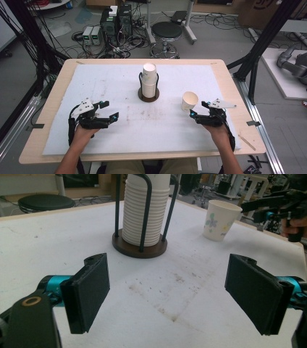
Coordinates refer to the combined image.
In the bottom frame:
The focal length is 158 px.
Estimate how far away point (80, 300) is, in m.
0.067
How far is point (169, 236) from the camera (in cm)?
36.9
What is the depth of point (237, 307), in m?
0.215
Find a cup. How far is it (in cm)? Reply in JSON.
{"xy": [221, 219], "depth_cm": 34.9}
